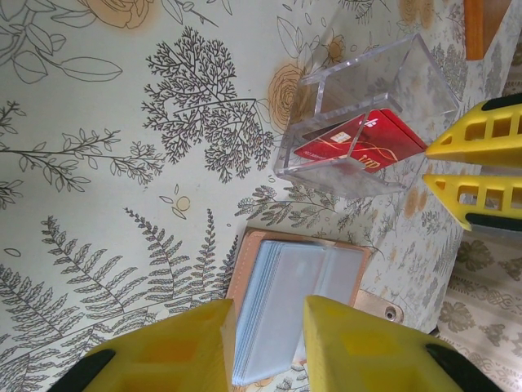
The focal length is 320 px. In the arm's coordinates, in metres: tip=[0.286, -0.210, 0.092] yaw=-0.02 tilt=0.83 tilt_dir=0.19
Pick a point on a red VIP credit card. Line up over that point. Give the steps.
Red VIP credit card: pixel (387, 142)
Where the gripper would land: (146, 240)
Error right in the picture ≈ 0.139 m
Error up in the picture ≈ 0.033 m
Picture right, in the arm's axes = (cos(yaw), sin(yaw)) = (cos(-0.02), sin(-0.02)) = (1.000, -0.020)
Picture up, in the arm's axes = (-sin(yaw), cos(yaw)) = (0.020, 1.000)
Move = error right · picture right + error up · picture up = 0.139 · (1.000, -0.020) + 0.033 · (0.020, 1.000) = (0.140, 0.030) m
Target = tip + move = (0.286, -0.210) + (0.140, 0.030) = (0.426, -0.180) m
Length of the move = √(0.140² + 0.030²) = 0.143 m
Already lined up (within 0.02 m)? 0.143 ≥ 0.02, so no
